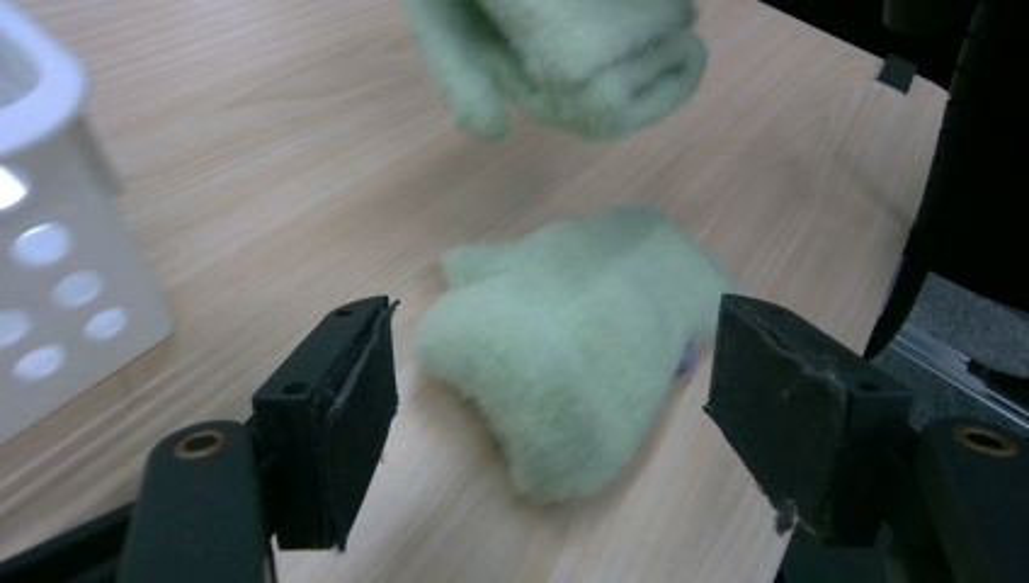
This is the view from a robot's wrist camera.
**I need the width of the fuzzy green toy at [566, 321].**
8.2 centimetres

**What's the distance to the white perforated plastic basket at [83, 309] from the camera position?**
It's roughly 12.3 centimetres from the lens.

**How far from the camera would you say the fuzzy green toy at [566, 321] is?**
15.0 centimetres or so.

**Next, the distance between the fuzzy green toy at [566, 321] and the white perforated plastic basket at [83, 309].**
Just about 11.9 centimetres.

